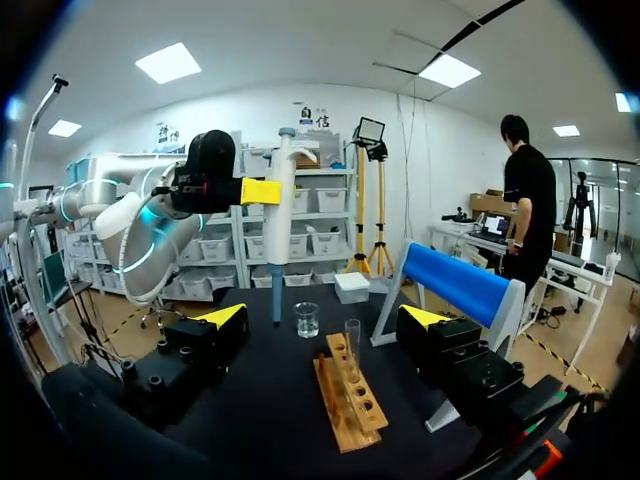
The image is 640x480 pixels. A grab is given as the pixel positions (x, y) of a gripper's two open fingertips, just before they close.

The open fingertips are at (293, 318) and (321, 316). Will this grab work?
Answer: Yes

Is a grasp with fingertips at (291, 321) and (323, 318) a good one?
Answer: Yes

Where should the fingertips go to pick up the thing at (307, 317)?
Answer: [[292, 318], [322, 316]]

